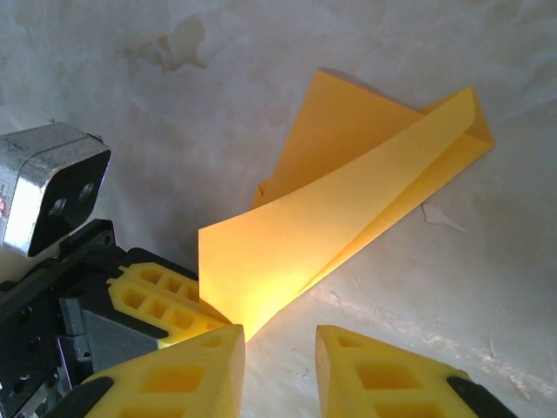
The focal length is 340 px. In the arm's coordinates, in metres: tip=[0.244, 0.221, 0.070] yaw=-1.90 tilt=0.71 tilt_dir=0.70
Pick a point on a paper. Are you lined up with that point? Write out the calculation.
Paper: pixel (364, 157)
Where the gripper would land, going straight down: (367, 285)
Offset right in the picture ≈ 0.005 m
Offset up in the picture ≈ 0.051 m
Picture right, in the arm's axes = (cos(yaw), sin(yaw)) = (cos(-1.90), sin(-1.90)) = (-0.323, -0.946)
Picture up, in the arm's axes = (-sin(yaw), cos(yaw)) = (0.946, -0.323)
Move = offset right × picture right + offset up × picture up = 0.005 × (-0.323, -0.946) + 0.051 × (0.946, -0.323) = (0.047, -0.021) m
New position = tip + move = (0.244, 0.221) + (0.047, -0.021) = (0.291, 0.200) m
Distance to move = √(0.047² + (-0.021)²) = 0.051 m
Lined up (within 0.02 m)? 0.051 ≥ 0.02, so no
